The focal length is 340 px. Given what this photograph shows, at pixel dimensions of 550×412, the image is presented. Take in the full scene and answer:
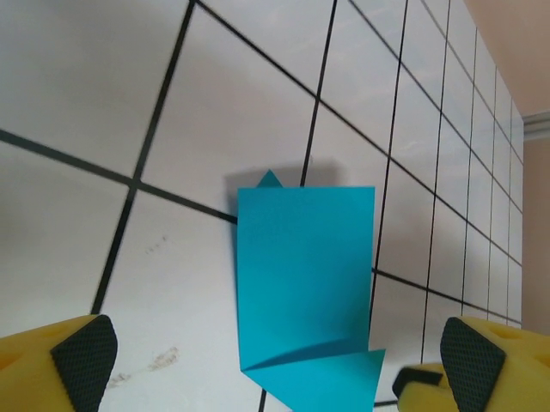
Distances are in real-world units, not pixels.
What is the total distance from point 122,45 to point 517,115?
74.8 cm

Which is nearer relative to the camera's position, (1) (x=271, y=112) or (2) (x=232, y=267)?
(2) (x=232, y=267)

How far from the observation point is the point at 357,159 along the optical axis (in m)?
0.262

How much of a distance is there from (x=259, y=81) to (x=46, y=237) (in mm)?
134

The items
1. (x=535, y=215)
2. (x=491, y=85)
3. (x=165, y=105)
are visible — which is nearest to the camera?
(x=165, y=105)

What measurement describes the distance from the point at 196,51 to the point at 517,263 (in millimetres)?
656

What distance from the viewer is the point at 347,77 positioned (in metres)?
0.258

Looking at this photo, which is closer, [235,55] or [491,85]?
[235,55]

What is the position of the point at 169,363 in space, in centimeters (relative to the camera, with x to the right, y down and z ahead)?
(-4.6, 6.9, 15.1)

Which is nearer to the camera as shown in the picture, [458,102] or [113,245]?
[113,245]

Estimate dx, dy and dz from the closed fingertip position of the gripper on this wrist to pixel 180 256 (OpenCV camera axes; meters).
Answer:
(-0.044, -0.012, 0.064)

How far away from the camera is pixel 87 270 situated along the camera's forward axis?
13.0 cm

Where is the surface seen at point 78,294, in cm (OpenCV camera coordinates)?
(-7.4, 3.3, 12.8)

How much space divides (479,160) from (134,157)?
481 mm

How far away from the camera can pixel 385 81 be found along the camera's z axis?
0.298 meters

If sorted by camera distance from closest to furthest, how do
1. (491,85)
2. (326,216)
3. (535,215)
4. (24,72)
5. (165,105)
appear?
(24,72) < (165,105) < (326,216) < (491,85) < (535,215)

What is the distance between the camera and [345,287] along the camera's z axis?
0.208m

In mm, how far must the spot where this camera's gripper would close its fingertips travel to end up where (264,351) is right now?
100

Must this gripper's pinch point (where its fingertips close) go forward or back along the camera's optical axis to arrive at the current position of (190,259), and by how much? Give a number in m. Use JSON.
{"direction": "forward", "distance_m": 0.067}

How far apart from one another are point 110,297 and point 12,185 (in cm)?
5.4

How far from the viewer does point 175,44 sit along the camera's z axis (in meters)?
0.161

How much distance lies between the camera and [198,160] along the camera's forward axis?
166mm

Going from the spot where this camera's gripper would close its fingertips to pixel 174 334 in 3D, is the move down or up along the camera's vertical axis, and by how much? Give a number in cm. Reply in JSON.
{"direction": "down", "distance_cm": 2.3}

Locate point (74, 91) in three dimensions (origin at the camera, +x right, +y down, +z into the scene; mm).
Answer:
(-77, -45, 130)

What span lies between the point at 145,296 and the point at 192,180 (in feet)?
0.186

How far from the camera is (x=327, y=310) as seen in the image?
20.2 cm

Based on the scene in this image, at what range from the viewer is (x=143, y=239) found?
0.146 m
